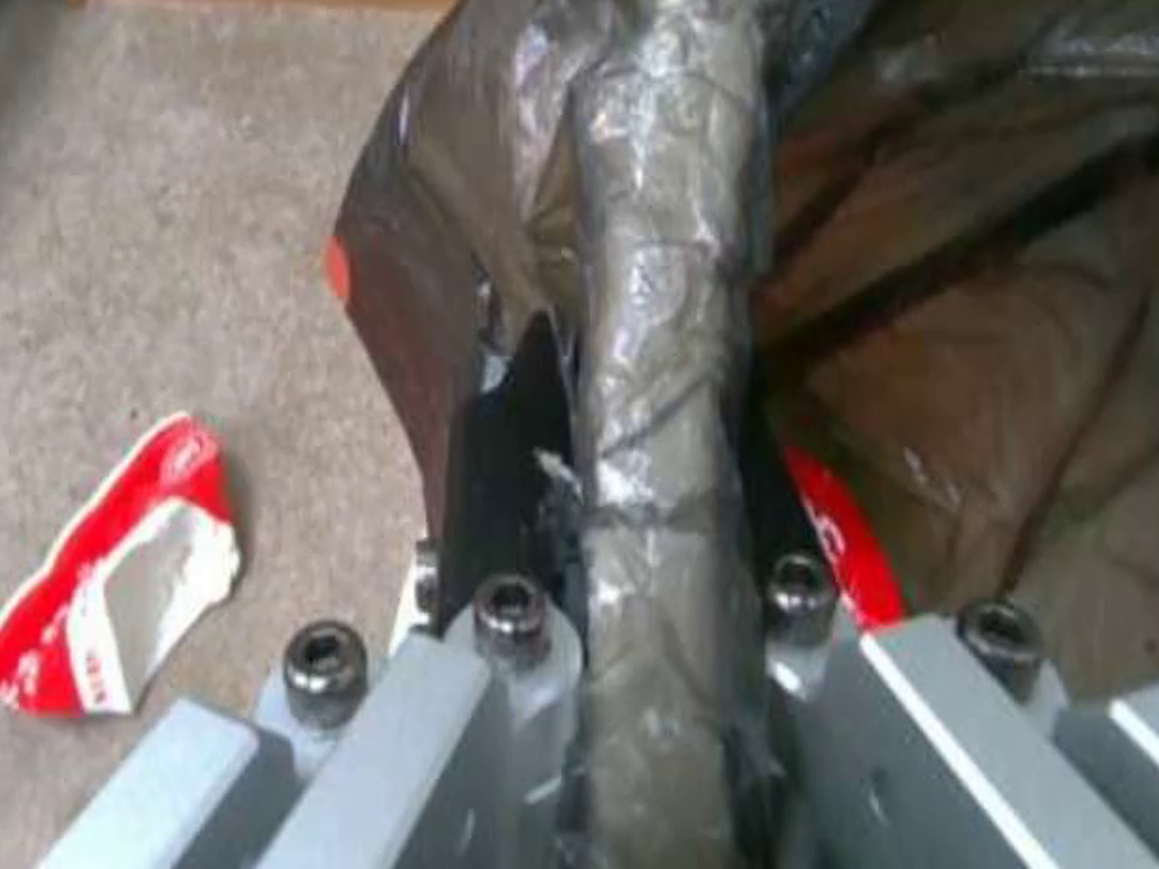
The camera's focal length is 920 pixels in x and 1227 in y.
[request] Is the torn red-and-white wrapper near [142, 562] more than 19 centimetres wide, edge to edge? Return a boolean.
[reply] false
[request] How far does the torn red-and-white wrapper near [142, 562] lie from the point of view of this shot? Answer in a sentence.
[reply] In this image, the depth of the torn red-and-white wrapper near [142, 562] is roughly 49.8 centimetres.
